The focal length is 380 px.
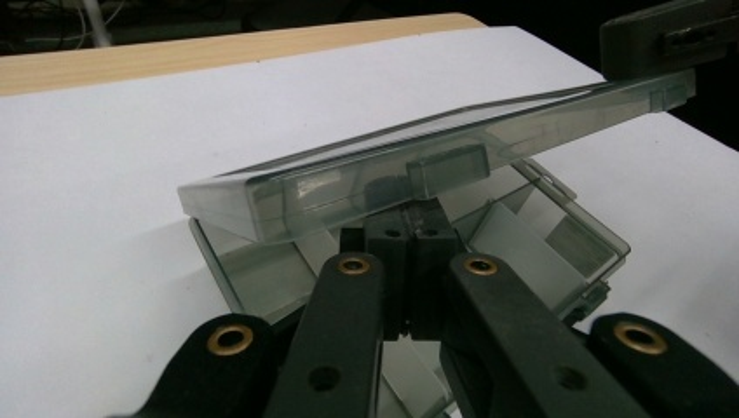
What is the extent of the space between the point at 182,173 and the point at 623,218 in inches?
12.78

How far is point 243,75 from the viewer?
33.2 centimetres

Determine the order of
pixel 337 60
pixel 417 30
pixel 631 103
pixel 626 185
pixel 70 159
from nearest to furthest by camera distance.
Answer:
pixel 631 103 → pixel 70 159 → pixel 626 185 → pixel 337 60 → pixel 417 30

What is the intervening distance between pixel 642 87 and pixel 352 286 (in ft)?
0.466

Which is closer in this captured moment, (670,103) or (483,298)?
(483,298)

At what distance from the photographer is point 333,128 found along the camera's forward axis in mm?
304

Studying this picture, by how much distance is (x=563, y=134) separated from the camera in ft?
0.384

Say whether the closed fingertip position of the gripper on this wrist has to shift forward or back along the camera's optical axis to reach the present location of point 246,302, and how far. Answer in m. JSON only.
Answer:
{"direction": "forward", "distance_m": 0.081}

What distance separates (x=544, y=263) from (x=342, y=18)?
0.681 meters

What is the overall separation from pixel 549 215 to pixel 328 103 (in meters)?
0.197

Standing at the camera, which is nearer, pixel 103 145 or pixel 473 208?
pixel 473 208

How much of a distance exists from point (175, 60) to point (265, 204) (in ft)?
1.196

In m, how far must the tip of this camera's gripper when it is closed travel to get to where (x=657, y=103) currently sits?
0.116

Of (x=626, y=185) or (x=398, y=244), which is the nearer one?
(x=398, y=244)

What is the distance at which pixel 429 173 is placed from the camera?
0.097 m

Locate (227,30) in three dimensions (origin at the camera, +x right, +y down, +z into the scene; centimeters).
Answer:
(-63.8, -80.3, 168.9)

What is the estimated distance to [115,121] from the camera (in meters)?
0.265

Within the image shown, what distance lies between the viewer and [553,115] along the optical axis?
11.2cm

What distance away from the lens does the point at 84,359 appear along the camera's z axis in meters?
0.163

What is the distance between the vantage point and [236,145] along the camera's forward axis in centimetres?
27.0

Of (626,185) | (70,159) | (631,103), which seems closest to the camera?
(631,103)

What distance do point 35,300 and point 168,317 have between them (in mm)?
60

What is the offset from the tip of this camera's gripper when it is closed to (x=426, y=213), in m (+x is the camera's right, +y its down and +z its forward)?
(0.004, -0.001, -0.020)

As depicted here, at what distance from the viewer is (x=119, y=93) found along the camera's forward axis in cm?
28.6

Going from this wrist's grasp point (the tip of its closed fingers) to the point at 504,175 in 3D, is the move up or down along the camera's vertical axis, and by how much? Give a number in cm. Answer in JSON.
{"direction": "up", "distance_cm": 2.4}

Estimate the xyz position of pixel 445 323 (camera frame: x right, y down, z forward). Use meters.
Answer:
(0.016, 0.025, 0.082)

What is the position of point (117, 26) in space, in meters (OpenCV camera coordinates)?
(-1.033, -0.748, 1.537)
